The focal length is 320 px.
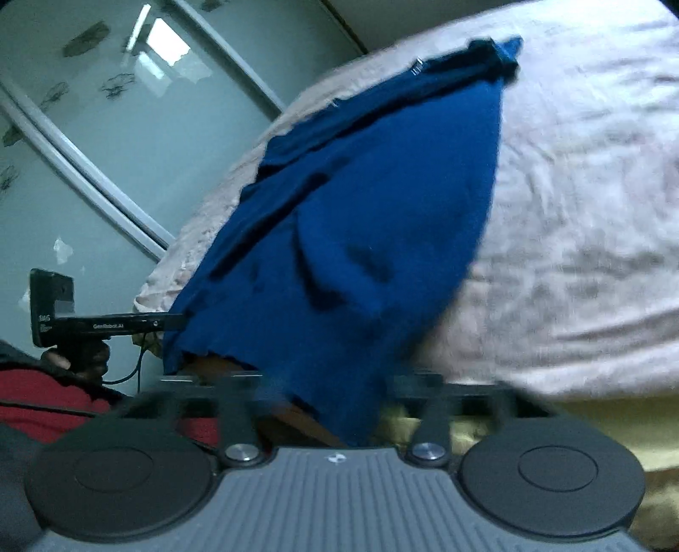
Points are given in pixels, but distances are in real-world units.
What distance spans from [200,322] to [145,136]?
0.958 metres

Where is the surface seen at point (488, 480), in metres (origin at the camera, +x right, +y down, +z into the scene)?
(0.027, 0.035, 0.044)

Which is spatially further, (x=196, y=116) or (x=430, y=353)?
(x=196, y=116)

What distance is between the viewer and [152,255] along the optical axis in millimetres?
920

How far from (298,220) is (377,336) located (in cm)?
17.7

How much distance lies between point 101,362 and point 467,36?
33.39 inches

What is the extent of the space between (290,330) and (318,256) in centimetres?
6.3

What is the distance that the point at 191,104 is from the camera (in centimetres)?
96.4

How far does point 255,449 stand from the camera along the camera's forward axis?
56mm

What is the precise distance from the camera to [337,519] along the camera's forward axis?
0.040 m

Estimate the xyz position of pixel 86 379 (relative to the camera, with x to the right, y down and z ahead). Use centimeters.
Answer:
(-30.6, 11.4, 27.8)

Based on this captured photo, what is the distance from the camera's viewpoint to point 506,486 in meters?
0.042

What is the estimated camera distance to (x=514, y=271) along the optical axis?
15.0 cm

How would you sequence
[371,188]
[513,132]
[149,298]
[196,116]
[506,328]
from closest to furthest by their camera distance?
[506,328]
[513,132]
[371,188]
[149,298]
[196,116]

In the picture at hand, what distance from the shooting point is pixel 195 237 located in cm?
57.4

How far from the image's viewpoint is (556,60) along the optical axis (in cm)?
22.8

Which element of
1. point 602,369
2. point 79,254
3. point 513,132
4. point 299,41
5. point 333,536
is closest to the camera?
point 333,536

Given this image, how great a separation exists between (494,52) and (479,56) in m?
0.027

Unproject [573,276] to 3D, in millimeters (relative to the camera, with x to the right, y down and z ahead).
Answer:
(117, -5, 125)

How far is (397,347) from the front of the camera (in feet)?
0.523

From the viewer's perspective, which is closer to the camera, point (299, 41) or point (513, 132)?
point (513, 132)

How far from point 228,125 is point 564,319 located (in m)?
1.295

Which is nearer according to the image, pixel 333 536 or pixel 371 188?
pixel 333 536
